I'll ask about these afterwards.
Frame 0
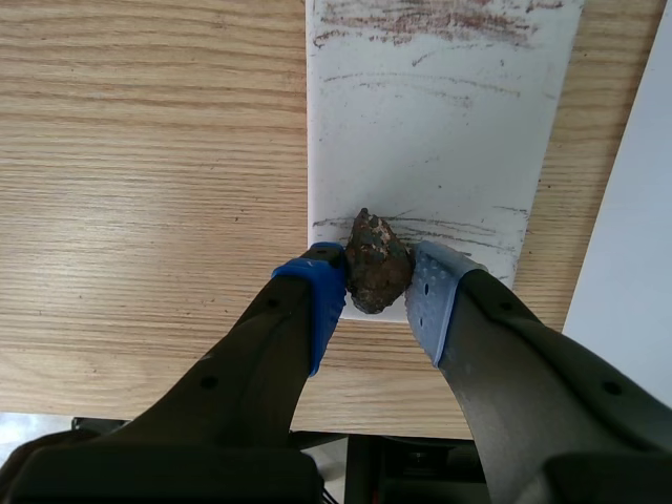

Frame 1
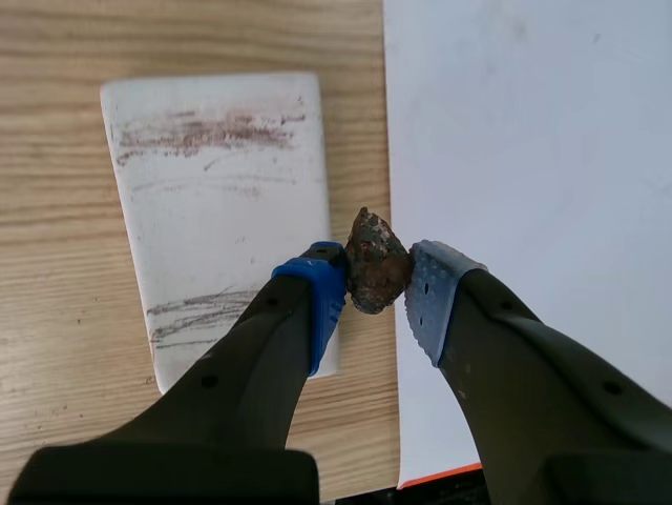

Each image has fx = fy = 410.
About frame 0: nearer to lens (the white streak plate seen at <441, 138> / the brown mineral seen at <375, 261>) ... The white streak plate
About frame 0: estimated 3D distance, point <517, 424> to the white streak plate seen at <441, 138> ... 7 centimeters
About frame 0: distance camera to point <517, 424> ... 9 centimeters
